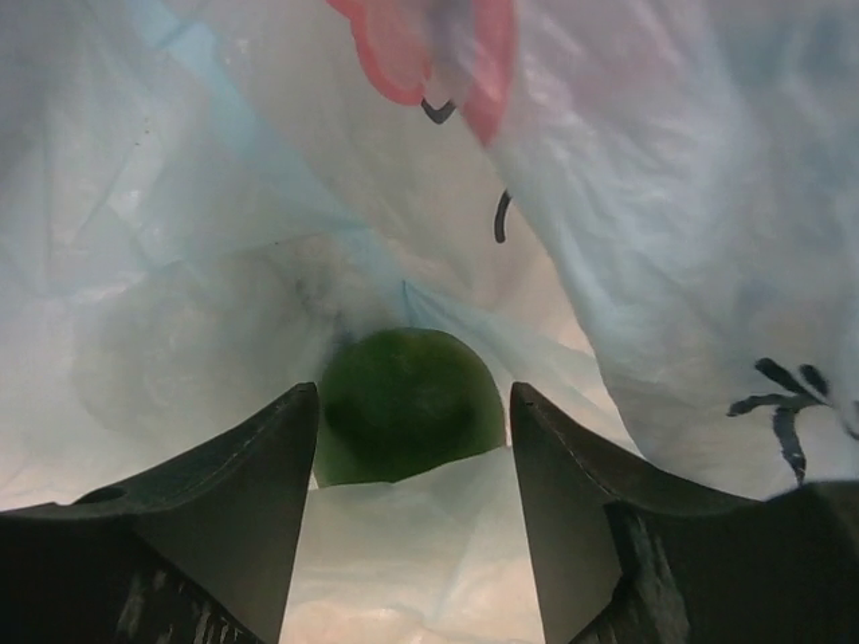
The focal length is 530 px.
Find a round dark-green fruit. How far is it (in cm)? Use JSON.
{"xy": [410, 403], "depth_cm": 15.7}
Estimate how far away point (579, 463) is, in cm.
8.7
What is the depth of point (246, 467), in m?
0.092
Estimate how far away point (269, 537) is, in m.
0.104
